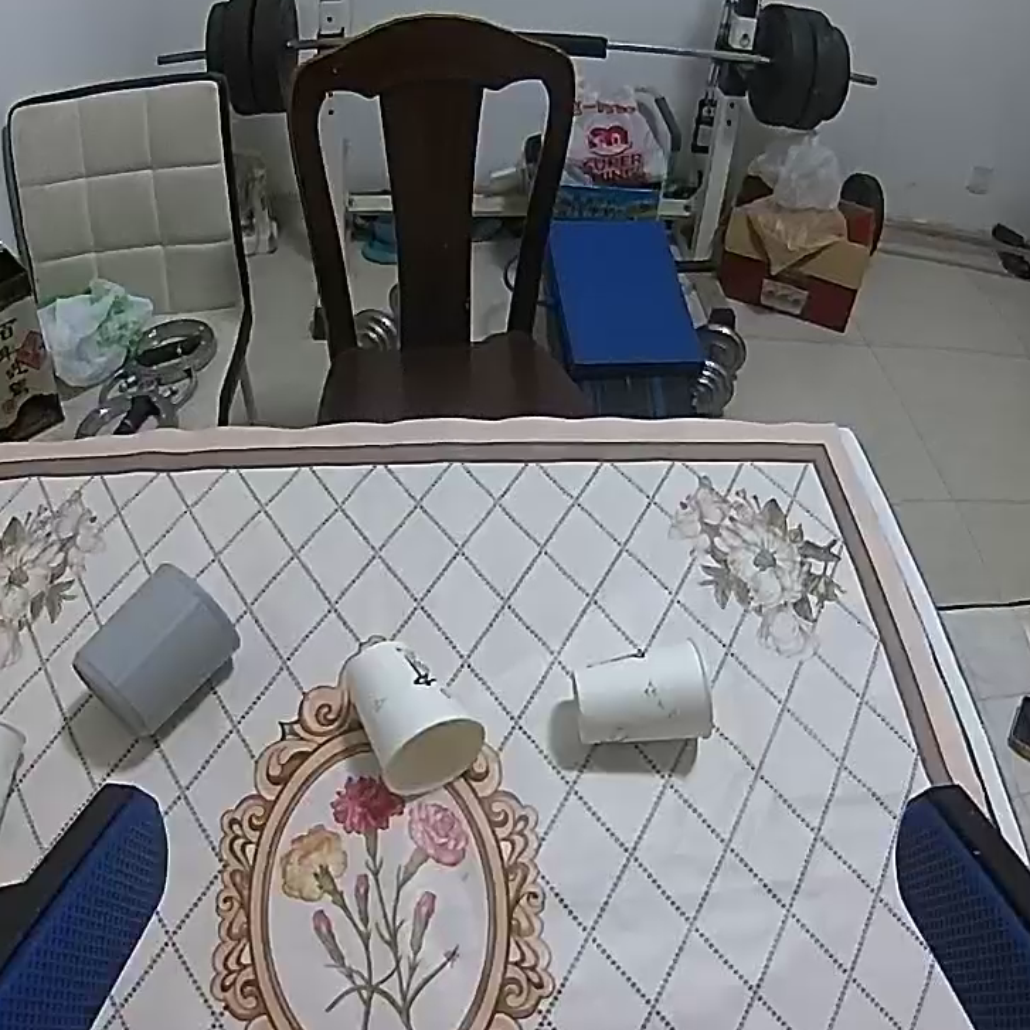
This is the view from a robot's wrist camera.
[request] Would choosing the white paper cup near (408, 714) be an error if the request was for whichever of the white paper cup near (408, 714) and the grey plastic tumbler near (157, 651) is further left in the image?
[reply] yes
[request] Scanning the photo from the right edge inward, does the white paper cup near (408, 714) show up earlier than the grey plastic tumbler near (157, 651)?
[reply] yes
